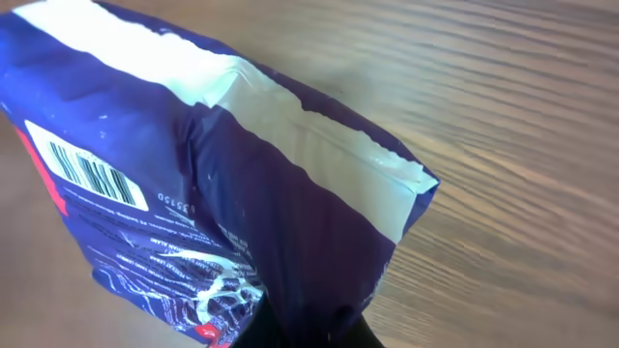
Input: How far from point column 298, row 64 is point column 422, row 275?
[A] 0.035 meters
[B] 0.062 meters
[C] 0.107 meters
[D] 0.186 meters
Output: D
Input: Straight-line distance, point column 552, row 272 to point column 546, row 249?
Output: 0.019 meters
Input: How distant is point column 568, row 250 from point column 503, row 92?
[A] 0.019 meters
[B] 0.036 meters
[C] 0.129 meters
[D] 0.068 meters
Output: C
Input: Depth to point column 309, row 78, please.
[A] 0.225 meters
[B] 0.387 meters
Output: A
